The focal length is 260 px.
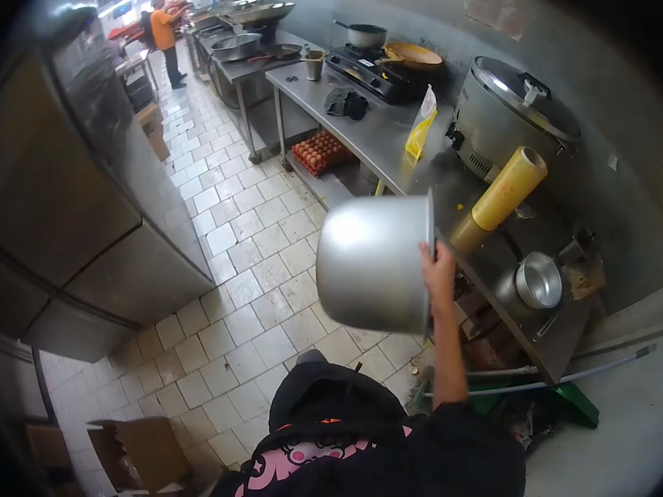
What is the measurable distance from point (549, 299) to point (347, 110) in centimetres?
106.0

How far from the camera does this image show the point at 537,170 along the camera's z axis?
0.48 m

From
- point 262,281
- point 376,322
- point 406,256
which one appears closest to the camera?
point 406,256

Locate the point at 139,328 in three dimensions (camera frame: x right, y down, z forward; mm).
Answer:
(-1345, 554, 1332)

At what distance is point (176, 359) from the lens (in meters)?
1.30

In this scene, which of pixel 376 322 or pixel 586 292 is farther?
pixel 586 292

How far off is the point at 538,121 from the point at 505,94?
12.5cm

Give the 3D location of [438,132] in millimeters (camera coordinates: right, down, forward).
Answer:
(506, -559, 1053)

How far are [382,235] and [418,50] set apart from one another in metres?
1.23

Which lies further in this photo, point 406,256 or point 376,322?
point 376,322

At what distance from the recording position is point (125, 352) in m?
1.29

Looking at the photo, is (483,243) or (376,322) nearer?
(376,322)

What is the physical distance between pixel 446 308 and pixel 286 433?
0.29 m

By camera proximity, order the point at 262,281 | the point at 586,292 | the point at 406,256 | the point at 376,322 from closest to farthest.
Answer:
1. the point at 406,256
2. the point at 376,322
3. the point at 586,292
4. the point at 262,281

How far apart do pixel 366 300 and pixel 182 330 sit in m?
1.44

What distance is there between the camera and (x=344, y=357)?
132.8cm

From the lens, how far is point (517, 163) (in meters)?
0.51

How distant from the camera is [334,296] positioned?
0.50m

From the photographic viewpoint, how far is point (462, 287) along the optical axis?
3.510ft

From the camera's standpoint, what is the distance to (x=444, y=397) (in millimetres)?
336

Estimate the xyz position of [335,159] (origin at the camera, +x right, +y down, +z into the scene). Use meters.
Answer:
(0.020, -0.602, 1.662)

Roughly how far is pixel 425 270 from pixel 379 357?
44.06 inches

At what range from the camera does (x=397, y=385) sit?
49.53 inches
